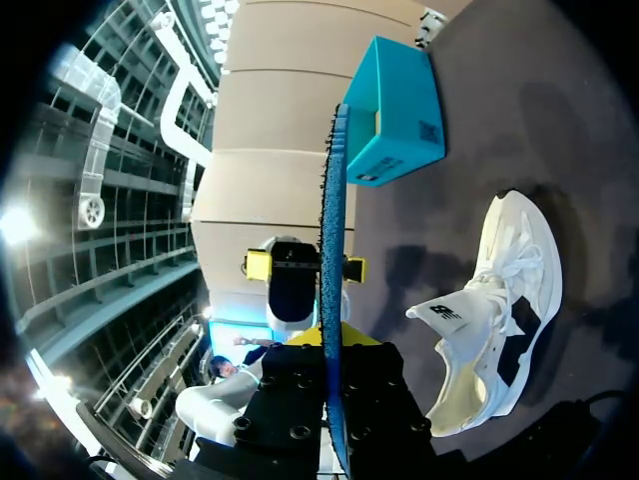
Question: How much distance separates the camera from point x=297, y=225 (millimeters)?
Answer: 1593mm

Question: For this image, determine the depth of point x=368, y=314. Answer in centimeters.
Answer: 69.4cm

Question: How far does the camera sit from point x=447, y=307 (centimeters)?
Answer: 13.6cm

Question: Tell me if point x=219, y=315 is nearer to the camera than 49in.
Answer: no

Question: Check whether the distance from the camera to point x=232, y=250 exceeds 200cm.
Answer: no

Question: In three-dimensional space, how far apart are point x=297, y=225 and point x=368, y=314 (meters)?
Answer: 1.061m

